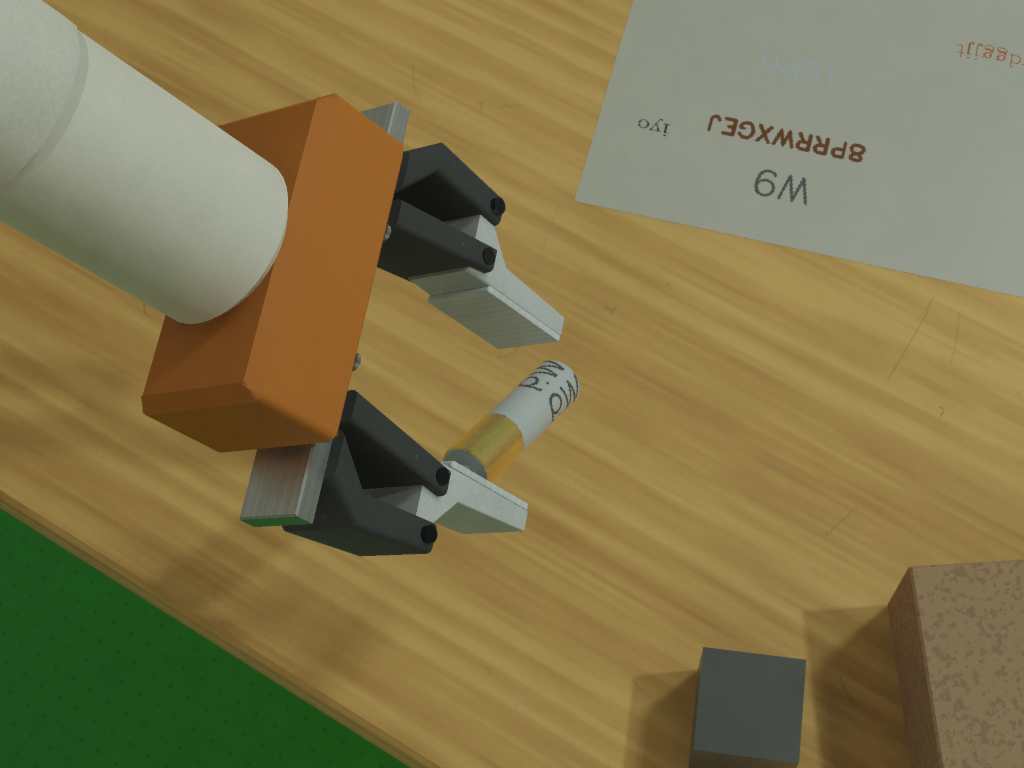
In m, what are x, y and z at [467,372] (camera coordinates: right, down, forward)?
(-0.015, -0.004, 0.579)

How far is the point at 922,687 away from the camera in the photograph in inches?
19.45

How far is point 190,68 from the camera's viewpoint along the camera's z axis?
63.4 centimetres

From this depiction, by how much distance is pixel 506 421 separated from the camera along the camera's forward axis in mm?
452

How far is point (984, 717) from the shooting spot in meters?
0.482

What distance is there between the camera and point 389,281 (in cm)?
59.4

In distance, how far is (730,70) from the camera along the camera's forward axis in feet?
2.046

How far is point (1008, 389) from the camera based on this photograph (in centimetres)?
56.8

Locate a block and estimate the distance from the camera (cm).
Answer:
(747,710), 50.0 cm

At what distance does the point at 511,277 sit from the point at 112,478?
19.0 centimetres

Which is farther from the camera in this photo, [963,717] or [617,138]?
[617,138]

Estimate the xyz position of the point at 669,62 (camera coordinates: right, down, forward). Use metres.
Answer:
(0.059, -0.120, 0.626)

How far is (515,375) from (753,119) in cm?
13.3

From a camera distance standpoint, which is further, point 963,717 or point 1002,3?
point 1002,3

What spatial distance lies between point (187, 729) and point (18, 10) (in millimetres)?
1109

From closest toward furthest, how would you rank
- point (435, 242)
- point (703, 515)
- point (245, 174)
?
point (245, 174) → point (435, 242) → point (703, 515)

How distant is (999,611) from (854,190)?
17.4 cm

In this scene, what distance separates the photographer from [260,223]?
36.6cm
